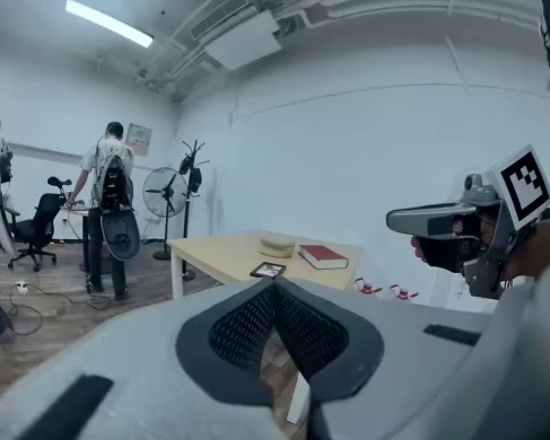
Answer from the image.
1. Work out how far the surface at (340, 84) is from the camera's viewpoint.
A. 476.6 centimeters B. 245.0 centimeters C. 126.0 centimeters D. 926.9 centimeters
C.
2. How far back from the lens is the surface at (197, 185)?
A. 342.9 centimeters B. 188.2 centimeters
B.
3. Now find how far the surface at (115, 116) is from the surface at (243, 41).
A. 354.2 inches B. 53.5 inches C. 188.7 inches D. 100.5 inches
D.
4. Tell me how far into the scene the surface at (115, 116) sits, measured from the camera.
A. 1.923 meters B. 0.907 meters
A.
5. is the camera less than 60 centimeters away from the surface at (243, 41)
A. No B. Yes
A.
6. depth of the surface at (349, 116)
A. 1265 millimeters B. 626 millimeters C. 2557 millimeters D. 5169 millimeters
A.
